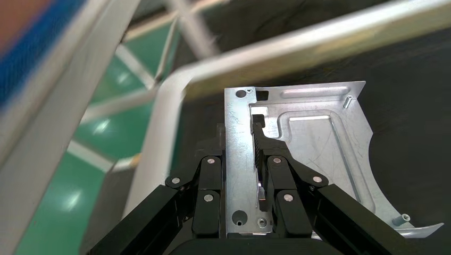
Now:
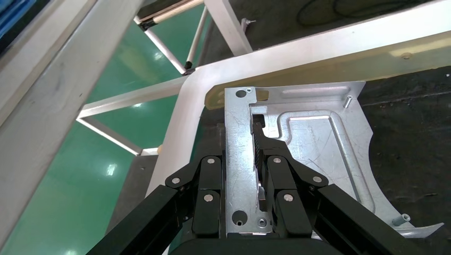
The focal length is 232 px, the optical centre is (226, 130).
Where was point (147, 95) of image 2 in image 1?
[124, 100]
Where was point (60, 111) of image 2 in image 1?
[82, 84]
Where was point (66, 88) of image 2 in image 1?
[86, 68]
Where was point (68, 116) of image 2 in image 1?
[87, 89]
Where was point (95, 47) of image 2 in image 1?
[104, 41]
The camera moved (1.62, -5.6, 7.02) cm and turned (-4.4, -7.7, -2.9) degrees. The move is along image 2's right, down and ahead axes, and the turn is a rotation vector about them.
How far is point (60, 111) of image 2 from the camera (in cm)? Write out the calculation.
In image 1: (82, 84)
Lens distortion: small
Without the rotation = (82, 84) rotated by (4.4, 7.7, 2.9) degrees = (123, 63)
Parallax in x = 123 − 60 = 63 px
Pixels from centre = 123 − 226 = -103 px
Depth = (focal length × move right − pixels from centre × move ahead) ÷ parallax = (232 × 1.62 − (-103) × 7.02) ÷ 63 = (375.84 − (-723.06)) ÷ 63 = 1098.9 ÷ 63 = 17.4 cm
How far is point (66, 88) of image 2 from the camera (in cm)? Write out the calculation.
In image 1: (86, 68)
Lens distortion: small
Without the rotation = (86, 68) rotated by (4.4, 7.7, 2.9) degrees = (126, 47)
Parallax in x = 126 − 66 = 60 px
Pixels from centre = 126 − 226 = -100 px
Depth = (focal length × move right − pixels from centre × move ahead) ÷ parallax = (232 × 1.62 − (-100) × 7.02) ÷ 60 = (375.84 − (-702)) ÷ 60 = 1077.84 ÷ 60 = 18.0 cm
